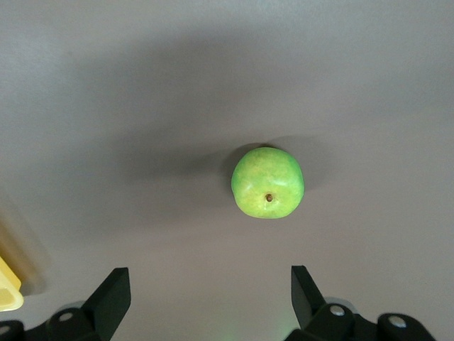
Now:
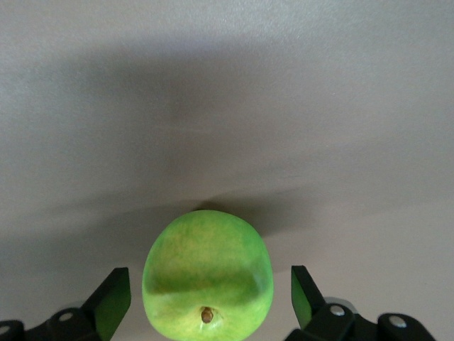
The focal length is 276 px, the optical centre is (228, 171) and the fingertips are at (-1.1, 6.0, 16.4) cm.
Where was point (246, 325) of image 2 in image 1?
[290, 202]
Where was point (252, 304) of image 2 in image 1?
[293, 190]
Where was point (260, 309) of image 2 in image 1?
[298, 193]
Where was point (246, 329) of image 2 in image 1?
[290, 206]
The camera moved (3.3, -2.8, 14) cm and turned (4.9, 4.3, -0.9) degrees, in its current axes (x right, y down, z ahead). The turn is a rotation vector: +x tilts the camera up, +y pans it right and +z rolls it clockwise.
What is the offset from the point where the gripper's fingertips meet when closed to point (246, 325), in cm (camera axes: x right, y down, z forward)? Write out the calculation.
Match in image 1: (290, 202)
Lens distortion: small
Corrected for the turn = (290, 202) rotated by (-4.9, -4.3, 0.9) degrees = (269, 226)
Shift in y = 226 - 325 = -99 px
Pixels from centre = 226 - 171 = 55 px
Depth = (focal length * move down - pixels from centre * move ahead) / shift = (276 * (-2.8) - 55 * 14) / (-99) = (-772.8 - 770) / (-99) = -1542.8 / (-99) = 15.6 cm
Right of the camera = (x - centre x) * depth / focal length = (246 - 228) * 15.6 / 276 = 1.0 cm
Down from the camera = (y - centre y) * depth / focal length = (325 - 171) * 15.6 / 276 = 8.7 cm
From the fingertips = (right, down, depth) - fingertips = (1.0, 8.7, 15.6) - (-1.1, 6.0, 16.4) = (2.1, 2.7, -0.8) cm
If I closed now, would that point be between the fingertips? no
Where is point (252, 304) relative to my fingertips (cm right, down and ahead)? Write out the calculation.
Match in image 1: (293, 190)
Lens distortion: small
Corrected for the turn = (293, 190) rotated by (-4.9, -4.3, 0.9) degrees = (271, 214)
Shift in y = 214 - 304 = -90 px
Pixels from centre = 214 - 171 = 43 px
Depth = (focal length * move down - pixels from centre * move ahead) / shift = (276 * (-2.8) - 43 * 14) / (-90) = (-772.8 - 602) / (-90) = -1374.8 / (-90) = 15.3 cm
Right of the camera = (x - centre x) * depth / focal length = (252 - 228) * 15.3 / 276 = 1.3 cm
Down from the camera = (y - centre y) * depth / focal length = (304 - 171) * 15.3 / 276 = 7.4 cm
From the fingertips = (right, down, depth) - fingertips = (1.3, 7.4, 15.3) - (-1.1, 6.0, 16.4) = (2.4, 1.4, -1.1) cm
If I closed now, would that point be between the fingertips? maybe
